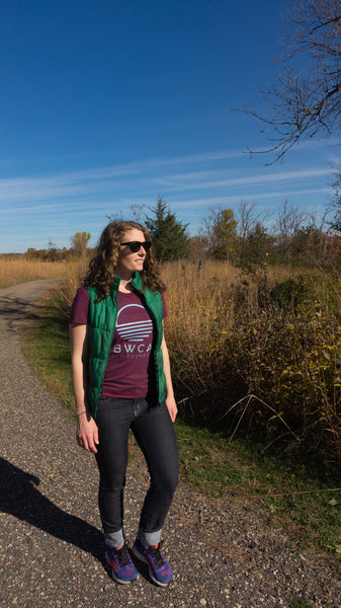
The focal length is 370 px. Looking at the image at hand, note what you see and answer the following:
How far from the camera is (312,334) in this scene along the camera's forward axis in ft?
11.9

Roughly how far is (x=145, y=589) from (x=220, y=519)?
0.82 meters

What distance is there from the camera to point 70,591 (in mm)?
2031

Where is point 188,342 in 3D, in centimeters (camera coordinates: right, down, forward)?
(25, 53, 519)

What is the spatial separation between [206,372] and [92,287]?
10.3 feet

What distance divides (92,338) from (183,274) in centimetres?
678

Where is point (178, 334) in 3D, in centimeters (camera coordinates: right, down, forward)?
(12, 47, 566)

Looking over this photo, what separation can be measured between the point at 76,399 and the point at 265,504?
186 cm

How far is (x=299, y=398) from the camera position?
3576mm

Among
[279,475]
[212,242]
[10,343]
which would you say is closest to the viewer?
[279,475]

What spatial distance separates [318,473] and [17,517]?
2409 millimetres

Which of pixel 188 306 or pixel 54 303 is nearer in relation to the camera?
pixel 188 306

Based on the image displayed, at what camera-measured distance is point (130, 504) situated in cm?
289

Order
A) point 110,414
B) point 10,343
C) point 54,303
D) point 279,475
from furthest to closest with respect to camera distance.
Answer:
point 54,303 → point 10,343 → point 279,475 → point 110,414

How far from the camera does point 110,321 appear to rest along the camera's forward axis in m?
1.91

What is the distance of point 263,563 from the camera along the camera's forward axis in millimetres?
2279

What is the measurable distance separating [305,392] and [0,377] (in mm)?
4823

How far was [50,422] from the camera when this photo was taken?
444 centimetres

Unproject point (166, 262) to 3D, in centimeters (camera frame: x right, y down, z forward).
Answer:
(-11, -109, 1000)

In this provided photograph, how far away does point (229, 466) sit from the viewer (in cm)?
344

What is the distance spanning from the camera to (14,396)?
526 cm

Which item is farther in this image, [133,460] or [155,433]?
[133,460]
